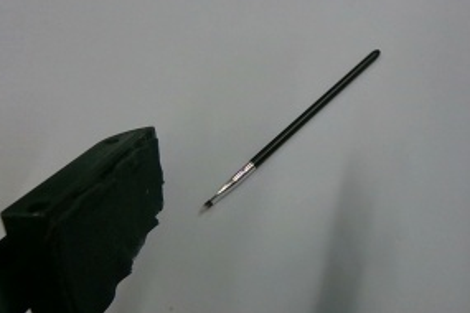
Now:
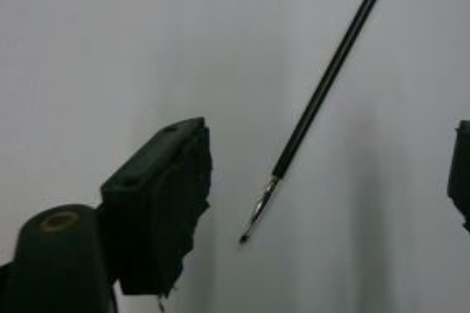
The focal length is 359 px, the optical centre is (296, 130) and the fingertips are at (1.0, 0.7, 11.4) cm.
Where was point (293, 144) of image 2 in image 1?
[275, 143]
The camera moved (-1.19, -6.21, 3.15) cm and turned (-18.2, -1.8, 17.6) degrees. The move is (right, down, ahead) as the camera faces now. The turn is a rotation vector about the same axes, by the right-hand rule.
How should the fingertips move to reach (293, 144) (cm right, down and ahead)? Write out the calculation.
Same point in image 1: (275, 143)
Lens distortion: small
Corrected for the turn = (275, 143) rotated by (18.2, 1.8, -17.6) degrees = (273, 32)
Parallax in y = 32 - 144 = -112 px
Pixels from centre = 32 - 130 = -98 px
Depth = (focal length * move down - pixels from centre * move ahead) / parallax = (359 * (-6.21) - (-98) * 3.15) / (-112) = (-2229.39 - (-308.7)) / (-112) = -1920.69 / (-112) = 17.1 cm
Right of the camera = (x - centre x) * depth / focal length = (293 - 296) * 17.1 / 359 = -0.1 cm
Down from the camera = (y - centre y) * depth / focal length = (144 - 130) * 17.1 / 359 = 0.7 cm
Offset = (right, down, depth) - fingertips = (-0.1, 0.7, 17.1) - (1.0, 0.7, 11.4) = (-1.1, 0.0, 5.7) cm
If I closed now, would that point be between the fingertips? no
